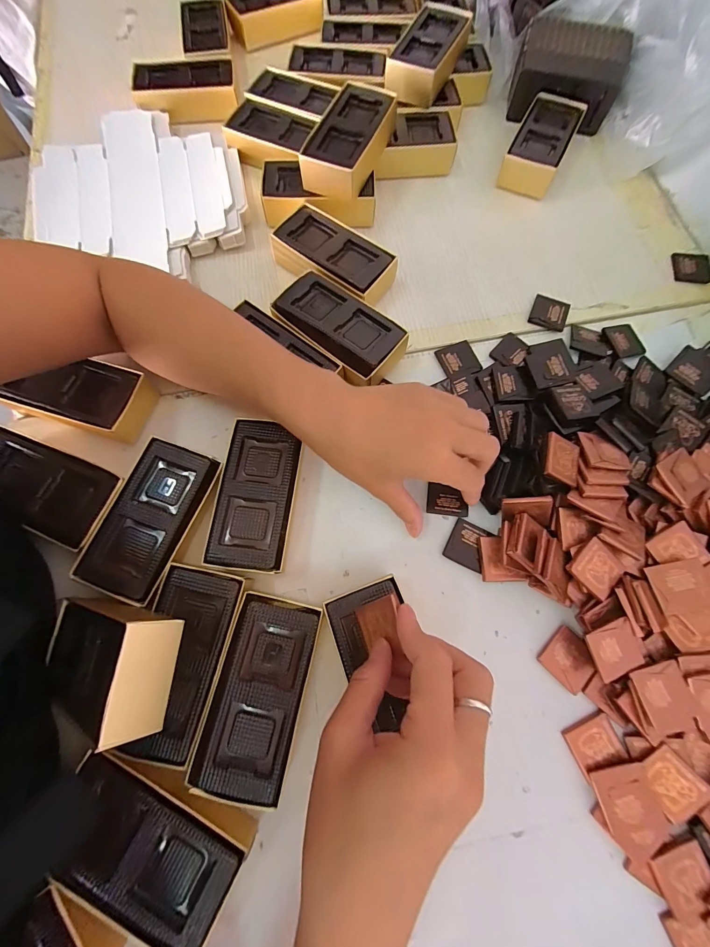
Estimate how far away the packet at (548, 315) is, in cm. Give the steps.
Edge pixels: (531, 308), (566, 320)
Actual size ≈ 3.6 cm
Size in pixels = √((566 - 531)² + (320 - 308)²) = 37 px
Focal length ≈ 350 px
Distance from the camera = focal length · actual size / size in pixels = 350 · 3.6 / 37 = 34.1 cm
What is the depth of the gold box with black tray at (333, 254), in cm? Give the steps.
Edge pixels: (278, 225), (387, 290)
Actual size ≈ 12.4 cm
Size in pixels = √((387 - 278)² + (290 - 225)²) = 127 px
Distance from the camera = focal length · actual size / size in pixels = 350 · 12.4 / 127 = 34.2 cm
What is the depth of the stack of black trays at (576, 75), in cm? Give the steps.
Edge pixels: (514, 66), (622, 86)
Actual size ≈ 12.7 cm
Size in pixels = √((622 - 514)² + (86 - 66)²) = 110 px
Distance from the camera = focal length · actual size / size in pixels = 350 · 12.7 / 110 = 40.4 cm
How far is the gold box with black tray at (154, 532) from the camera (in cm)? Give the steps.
Edge pixels: (187, 448), (105, 593)
Actual size ≈ 12.8 cm
Size in pixels = √((187 - 105)² + (593 - 448)²) = 167 px
Distance from the camera = focal length · actual size / size in pixels = 350 · 12.8 / 167 = 26.8 cm
